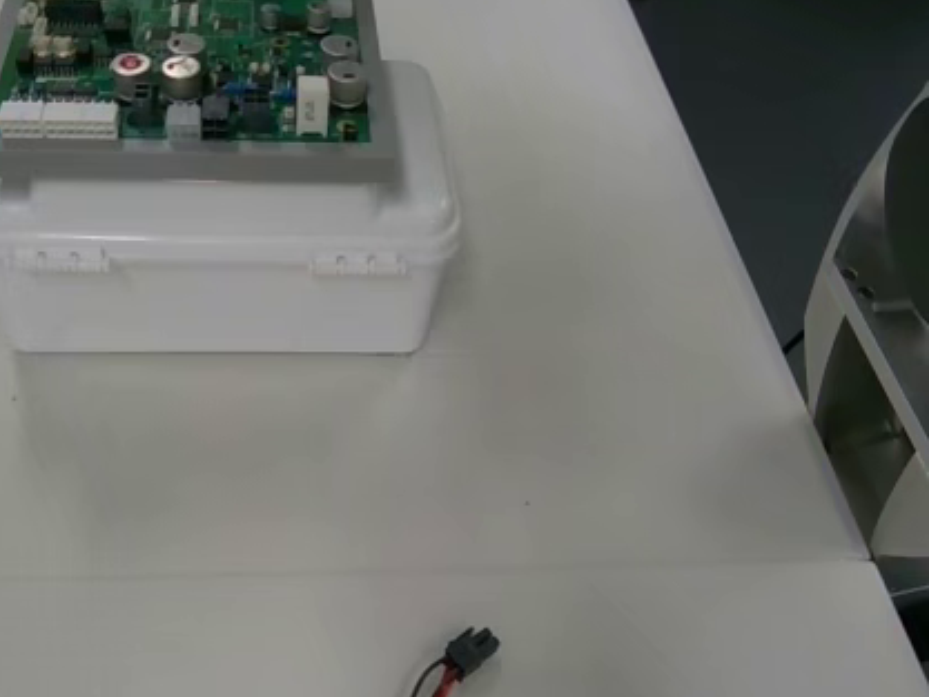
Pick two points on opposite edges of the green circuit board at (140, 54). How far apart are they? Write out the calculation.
Real size ≈ 16.1 cm
Endpoints: (5, 51), (330, 60)
Size in the image = √((330 − 5)² + (60 − 51)²) = 325 px
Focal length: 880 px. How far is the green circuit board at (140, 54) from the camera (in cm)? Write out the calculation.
Depth = focal length × real size ÷ size in the image = 880 × 16.1 ÷ 325 = 43.6 cm
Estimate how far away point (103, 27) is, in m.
0.442
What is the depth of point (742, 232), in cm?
166.8
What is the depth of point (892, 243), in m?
0.432
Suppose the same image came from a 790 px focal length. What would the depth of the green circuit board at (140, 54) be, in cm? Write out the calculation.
Depth = focal length × real size ÷ size in the image = 790 × 16.1 ÷ 325 = 39.1 cm
